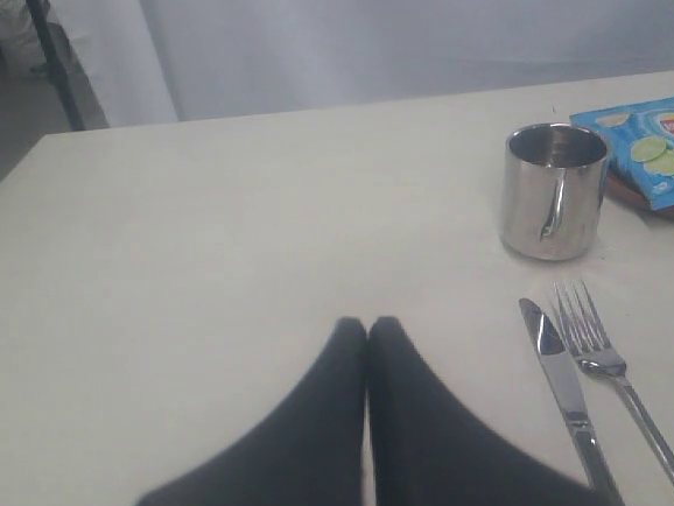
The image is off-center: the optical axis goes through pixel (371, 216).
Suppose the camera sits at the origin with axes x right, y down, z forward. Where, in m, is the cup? (0.125, -0.004, 0.390)
